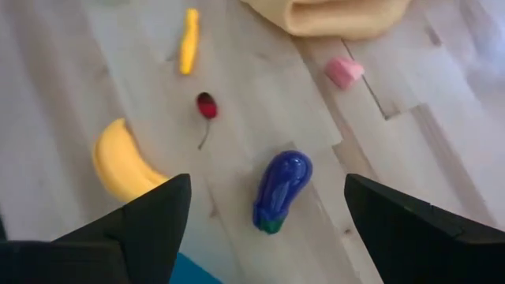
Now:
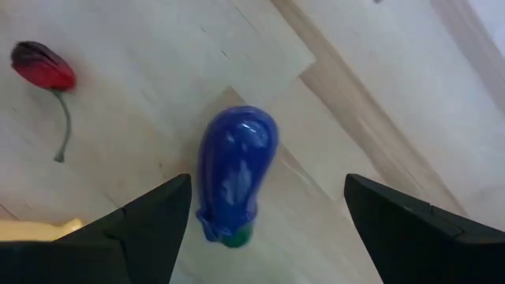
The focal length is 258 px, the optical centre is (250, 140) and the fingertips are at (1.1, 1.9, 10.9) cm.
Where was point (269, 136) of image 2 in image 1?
[307, 170]
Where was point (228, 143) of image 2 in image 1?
[284, 167]
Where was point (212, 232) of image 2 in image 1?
[257, 215]
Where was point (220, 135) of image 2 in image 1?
[281, 161]
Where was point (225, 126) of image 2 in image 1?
[285, 158]
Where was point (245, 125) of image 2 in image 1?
[296, 160]
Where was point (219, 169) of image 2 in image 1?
[276, 180]
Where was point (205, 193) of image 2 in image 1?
[263, 192]
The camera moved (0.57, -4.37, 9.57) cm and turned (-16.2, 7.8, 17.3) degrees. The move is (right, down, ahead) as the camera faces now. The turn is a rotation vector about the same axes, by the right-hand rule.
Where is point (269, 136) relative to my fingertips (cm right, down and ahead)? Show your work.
In image 1: (307, 170)
Lens distortion: small
Without the rotation = (307, 170) rotated by (16.2, -7.8, -17.3) degrees = (267, 85)
Disparity in y = 85 - 136 = -51 px
Pixels from centre = 85 - 140 = -55 px
Depth = (focal length * move down - pixels from centre * move ahead) / disparity = (258 * (-4.37) - (-55) * 9.57) / (-51) = (-1127.46 - (-526.35)) / (-51) = -601.11 / (-51) = 11.8 cm
Right of the camera = (x - centre x) * depth / focal length = (269 - 250) * 11.8 / 258 = 0.9 cm
Down from the camera = (y - centre y) * depth / focal length = (136 - 140) * 11.8 / 258 = -0.2 cm
From the fingertips = (right, down, depth) - fingertips = (0.9, -0.2, 11.8) - (1.1, 1.9, 10.9) = (-0.2, -2.1, 0.9) cm
Between the fingers? no
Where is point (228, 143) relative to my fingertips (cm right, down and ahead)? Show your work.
In image 1: (284, 167)
Lens distortion: small
Without the rotation = (284, 167) rotated by (16.2, -7.8, -17.3) degrees = (245, 88)
Disparity in y = 88 - 143 = -55 px
Pixels from centre = 88 - 140 = -52 px
Depth = (focal length * move down - pixels from centre * move ahead) / disparity = (258 * (-4.37) - (-52) * 9.57) / (-55) = (-1127.46 - (-497.64)) / (-55) = -629.82 / (-55) = 11.5 cm
Right of the camera = (x - centre x) * depth / focal length = (228 - 250) * 11.5 / 258 = -1.0 cm
Down from the camera = (y - centre y) * depth / focal length = (143 - 140) * 11.5 / 258 = 0.1 cm
From the fingertips = (right, down, depth) - fingertips = (-1.0, 0.1, 11.5) - (1.1, 1.9, 10.9) = (-2.1, -1.8, 0.6) cm
Between the fingers? maybe
